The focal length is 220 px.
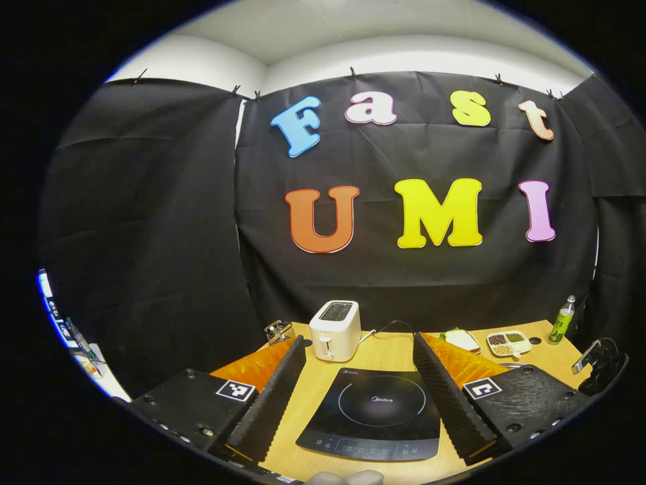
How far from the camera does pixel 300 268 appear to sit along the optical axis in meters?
0.904

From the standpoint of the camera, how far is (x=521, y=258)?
1.904 feet

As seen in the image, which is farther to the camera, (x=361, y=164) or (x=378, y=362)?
(x=361, y=164)

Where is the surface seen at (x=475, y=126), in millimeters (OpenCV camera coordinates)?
(606, -572, 610)

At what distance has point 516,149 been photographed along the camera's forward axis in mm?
542

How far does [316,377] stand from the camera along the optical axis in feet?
1.662

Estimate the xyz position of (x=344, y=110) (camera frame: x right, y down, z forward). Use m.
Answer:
(0.064, -0.668, 0.787)

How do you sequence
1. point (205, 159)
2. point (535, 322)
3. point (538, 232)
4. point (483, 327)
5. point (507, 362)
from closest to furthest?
point (507, 362)
point (535, 322)
point (538, 232)
point (483, 327)
point (205, 159)

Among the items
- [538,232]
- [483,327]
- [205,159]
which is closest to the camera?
[538,232]

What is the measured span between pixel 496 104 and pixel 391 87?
0.513 meters

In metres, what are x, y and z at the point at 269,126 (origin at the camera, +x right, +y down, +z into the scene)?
(-0.294, -0.643, 0.902)

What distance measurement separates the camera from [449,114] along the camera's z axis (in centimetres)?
64.0

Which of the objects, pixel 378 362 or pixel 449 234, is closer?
pixel 378 362

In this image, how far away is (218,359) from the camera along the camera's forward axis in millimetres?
781

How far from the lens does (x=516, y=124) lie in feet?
1.700

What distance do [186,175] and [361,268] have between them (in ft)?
2.838

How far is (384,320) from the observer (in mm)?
804

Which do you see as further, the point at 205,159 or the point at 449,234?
the point at 205,159

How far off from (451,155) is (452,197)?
198 mm

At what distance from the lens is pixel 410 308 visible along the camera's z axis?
30.21 inches

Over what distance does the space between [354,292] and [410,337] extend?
30.0cm

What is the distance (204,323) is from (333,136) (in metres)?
1.055

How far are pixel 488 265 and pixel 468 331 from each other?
12.14 inches
